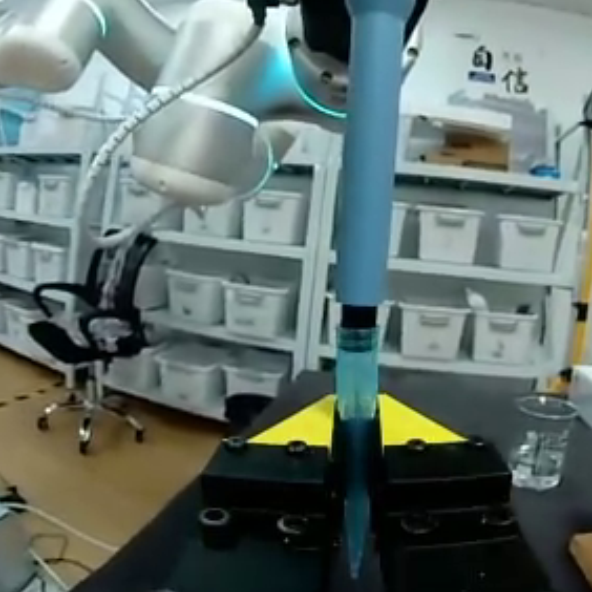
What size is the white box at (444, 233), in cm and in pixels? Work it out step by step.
True size ≈ 24.6 cm
Edges: (421, 232), (477, 236)
Size in the image = √((477 − 421)² + (236 − 232)²) = 56 px
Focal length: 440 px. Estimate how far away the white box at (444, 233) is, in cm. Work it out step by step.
Distance = focal length × true size / size in the image = 440 × 24.6 / 56 = 193.3 cm
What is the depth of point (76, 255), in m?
2.078
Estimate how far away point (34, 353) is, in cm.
214.8
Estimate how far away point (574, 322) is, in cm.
171.8
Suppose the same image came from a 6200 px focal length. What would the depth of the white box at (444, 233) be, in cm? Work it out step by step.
Distance = focal length × true size / size in the image = 6200 × 24.6 / 56 = 2723.6 cm
